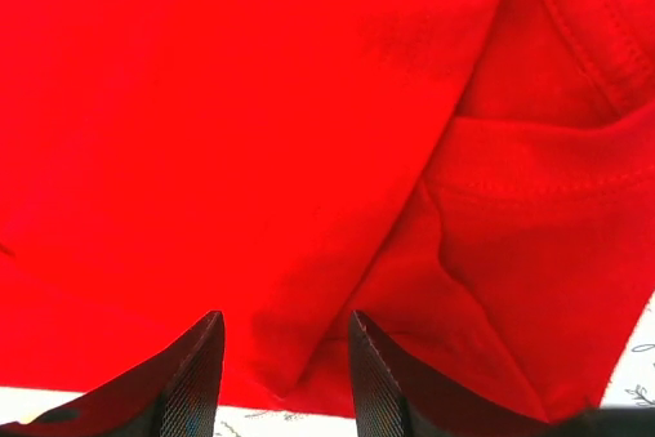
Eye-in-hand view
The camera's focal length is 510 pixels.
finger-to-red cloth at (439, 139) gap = 66 mm
